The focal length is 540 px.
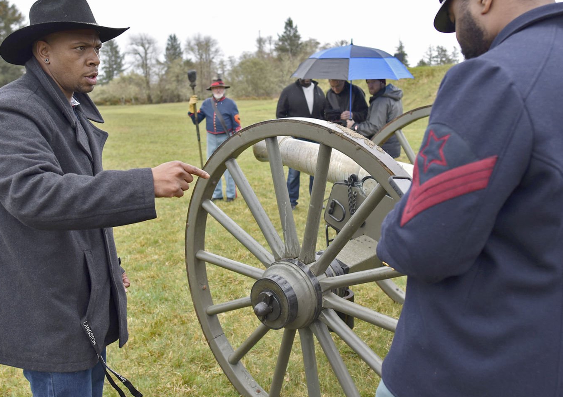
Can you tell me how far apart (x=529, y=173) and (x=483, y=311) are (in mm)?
309

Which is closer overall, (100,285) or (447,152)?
(447,152)

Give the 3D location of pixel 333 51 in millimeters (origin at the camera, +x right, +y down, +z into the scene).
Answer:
(598, -1669, 6069)

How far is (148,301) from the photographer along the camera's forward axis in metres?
4.45

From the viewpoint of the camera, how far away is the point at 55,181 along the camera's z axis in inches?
64.5

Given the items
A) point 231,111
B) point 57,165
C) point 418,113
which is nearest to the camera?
point 57,165

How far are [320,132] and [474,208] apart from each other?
112cm

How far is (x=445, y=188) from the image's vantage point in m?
1.03

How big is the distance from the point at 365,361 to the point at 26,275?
52.2 inches

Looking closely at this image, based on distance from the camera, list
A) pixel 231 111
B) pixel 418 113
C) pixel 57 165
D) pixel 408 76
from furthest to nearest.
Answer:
pixel 231 111 > pixel 408 76 > pixel 418 113 > pixel 57 165

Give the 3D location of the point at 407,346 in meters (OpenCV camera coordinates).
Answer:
(0.29, 0.34, 1.23)

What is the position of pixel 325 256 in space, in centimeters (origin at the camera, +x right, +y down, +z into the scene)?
(19, 25, 230)

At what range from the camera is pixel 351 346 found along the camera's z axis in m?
2.26

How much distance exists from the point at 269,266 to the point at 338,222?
460mm

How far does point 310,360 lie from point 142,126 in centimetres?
2073

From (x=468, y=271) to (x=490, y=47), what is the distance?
50cm

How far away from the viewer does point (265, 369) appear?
11.2ft

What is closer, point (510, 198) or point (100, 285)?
point (510, 198)

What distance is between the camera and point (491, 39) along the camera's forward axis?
3.84 ft

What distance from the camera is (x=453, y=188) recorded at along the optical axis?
1026 millimetres

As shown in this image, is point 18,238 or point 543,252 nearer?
point 543,252

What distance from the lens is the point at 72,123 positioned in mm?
1964

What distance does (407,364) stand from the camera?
1227 millimetres
